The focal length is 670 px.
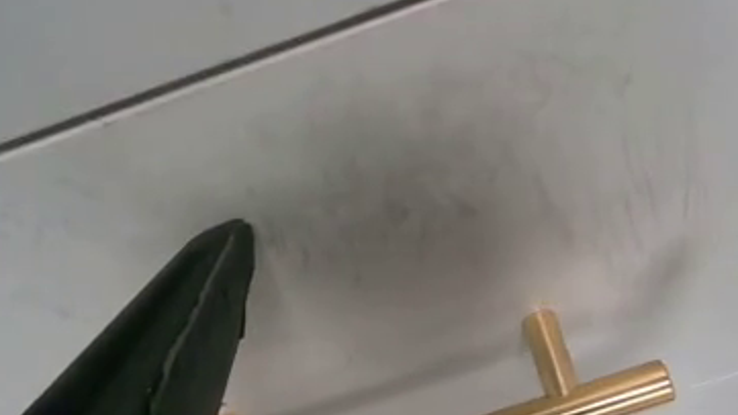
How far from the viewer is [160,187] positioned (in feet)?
0.409

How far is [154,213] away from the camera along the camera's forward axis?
0.128 m

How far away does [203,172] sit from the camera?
12.3cm

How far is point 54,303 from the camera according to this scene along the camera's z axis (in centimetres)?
14.4

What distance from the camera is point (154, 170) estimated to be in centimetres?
12.3

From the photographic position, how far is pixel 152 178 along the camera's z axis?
123mm

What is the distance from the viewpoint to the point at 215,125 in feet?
0.386
